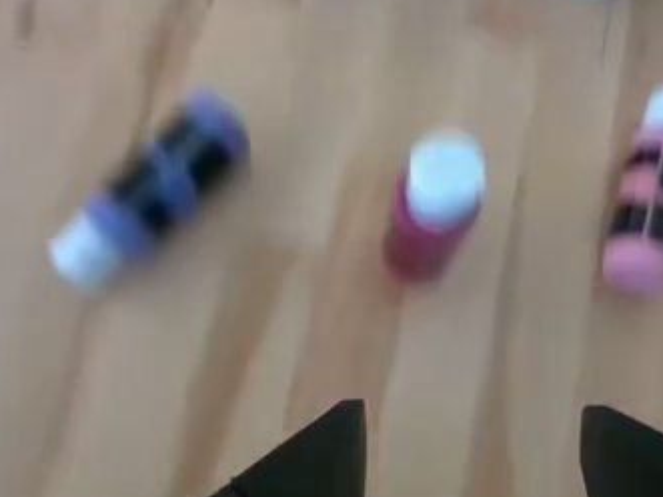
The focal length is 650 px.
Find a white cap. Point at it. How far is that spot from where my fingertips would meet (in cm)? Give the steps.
Where the fingertips would meet: pixel (476, 430), depth ≈ 11.0 cm
White cap: pixel (447, 167), depth ≈ 22.7 cm
Forward = object depth - fingertip depth = 22.7 - 11.0 = 11.7 cm
Right of the fingertips ≈ 0.1 cm
Down from the fingertips ≈ -7.1 cm
Straight-line distance = √(forward² + right² + down²) = √(11.7² + 0.1² + (-7.1)²) = 13.7 cm
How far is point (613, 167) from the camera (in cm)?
34.6
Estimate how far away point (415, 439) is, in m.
0.304
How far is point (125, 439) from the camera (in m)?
0.287
